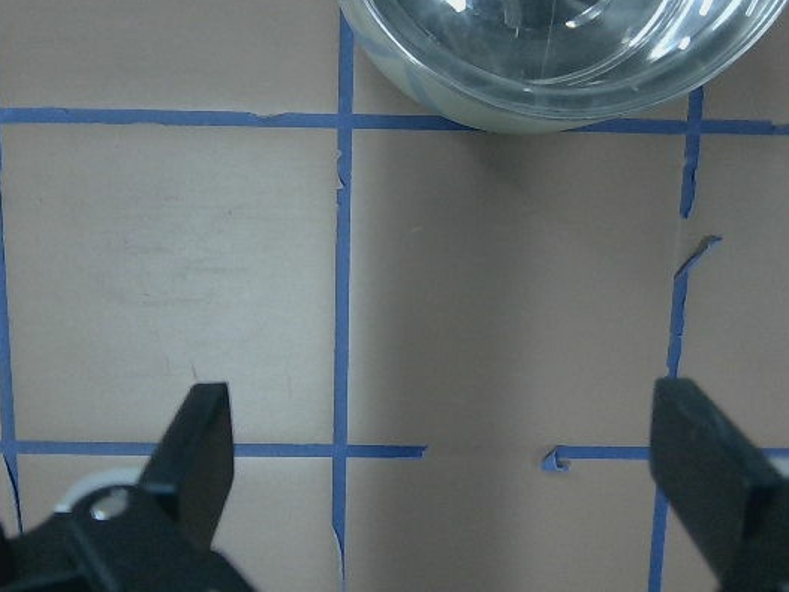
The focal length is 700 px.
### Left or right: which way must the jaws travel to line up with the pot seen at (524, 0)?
Right

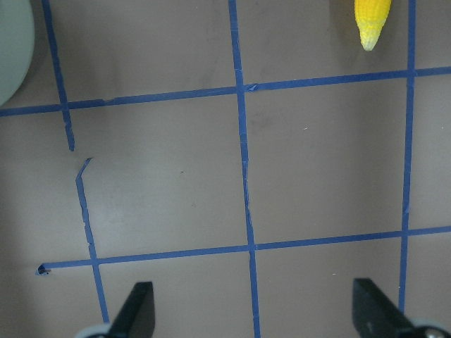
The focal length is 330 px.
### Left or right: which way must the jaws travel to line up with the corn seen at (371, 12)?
Right

